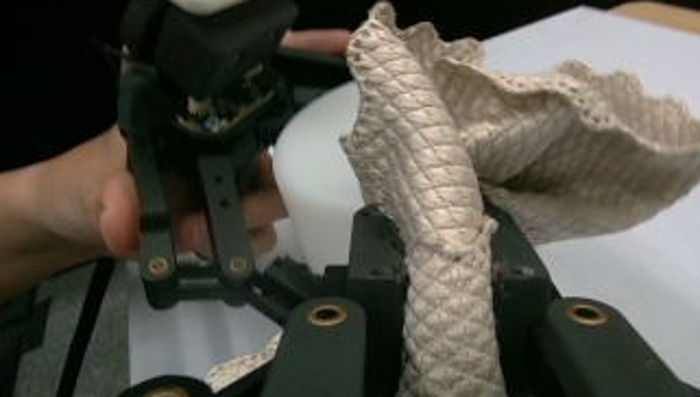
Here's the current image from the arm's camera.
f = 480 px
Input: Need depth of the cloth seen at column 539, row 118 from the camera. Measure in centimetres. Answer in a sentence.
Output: In camera coordinates, the cloth seen at column 539, row 118 has a depth of 9.0 centimeters.
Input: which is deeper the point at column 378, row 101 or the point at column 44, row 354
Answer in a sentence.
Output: Between the point at column 378, row 101 and the point at column 44, row 354, the greater distance from the camera belongs to the point at column 44, row 354.
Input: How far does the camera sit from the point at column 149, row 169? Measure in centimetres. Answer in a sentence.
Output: The camera is separated from the point at column 149, row 169 by 16.6 centimeters.
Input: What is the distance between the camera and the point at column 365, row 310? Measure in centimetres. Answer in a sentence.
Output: The distance from the camera to the point at column 365, row 310 comes out to 7.7 centimeters.
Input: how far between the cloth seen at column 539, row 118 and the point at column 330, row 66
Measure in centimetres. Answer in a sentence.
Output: The estimated distance from the point at column 330, row 66 to the cloth seen at column 539, row 118 is 12.6 centimeters.
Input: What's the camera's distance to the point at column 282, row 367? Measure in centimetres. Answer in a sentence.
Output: The depth of the point at column 282, row 367 is 6.0 centimeters.
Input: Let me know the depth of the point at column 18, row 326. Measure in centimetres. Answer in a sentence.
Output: From where the picture was taken, the point at column 18, row 326 is about 129.7 centimeters away.
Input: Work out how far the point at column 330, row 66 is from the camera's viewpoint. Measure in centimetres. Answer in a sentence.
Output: The camera is separated from the point at column 330, row 66 by 20.1 centimeters.
